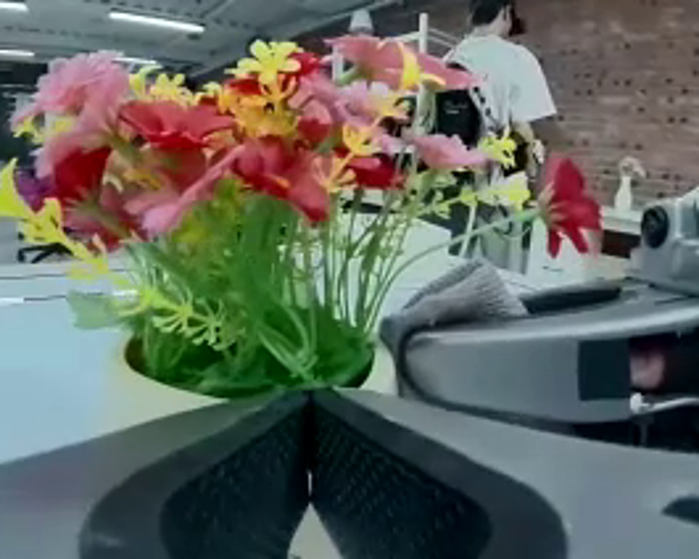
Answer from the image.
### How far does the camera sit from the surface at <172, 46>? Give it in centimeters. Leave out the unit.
457.7

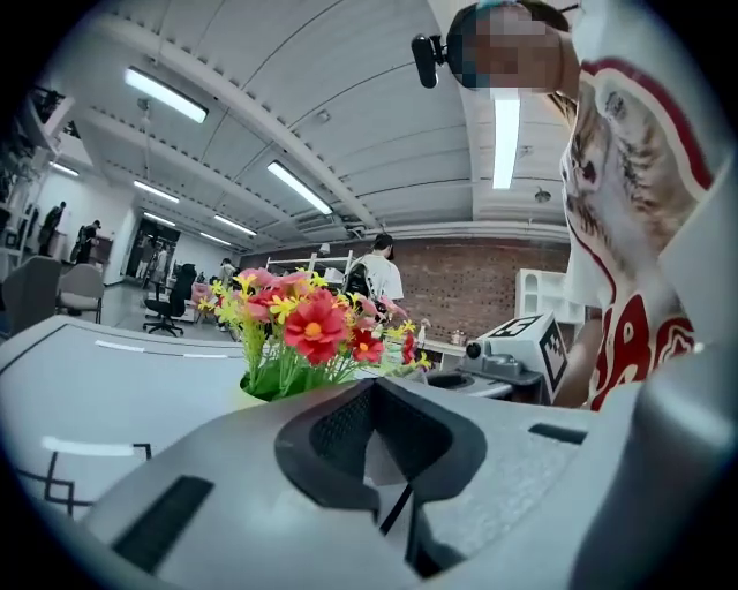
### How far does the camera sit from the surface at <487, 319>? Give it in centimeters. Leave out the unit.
245.3

